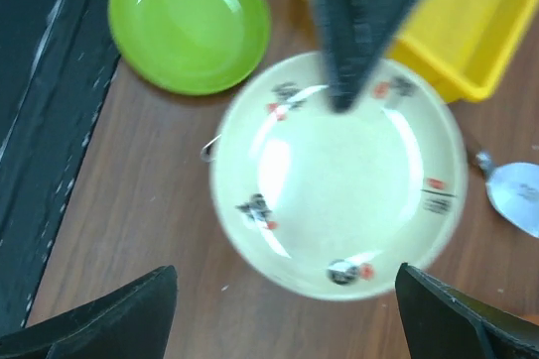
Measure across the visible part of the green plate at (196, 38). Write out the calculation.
Real span ≈ 14.7 cm
Opposite edges: (114, 39), (268, 39)
Span in pixels = 268 − 114 = 154 px
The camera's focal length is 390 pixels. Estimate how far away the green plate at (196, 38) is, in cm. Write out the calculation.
Depth = focal length × real span / span in pixels = 390 × 14.7 / 154 = 37.2 cm
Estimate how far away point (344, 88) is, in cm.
23.7
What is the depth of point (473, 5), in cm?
47.9
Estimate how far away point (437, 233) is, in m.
0.237
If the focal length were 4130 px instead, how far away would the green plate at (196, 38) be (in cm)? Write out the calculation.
Depth = focal length × real span / span in pixels = 4130 × 14.7 / 154 = 394.2 cm
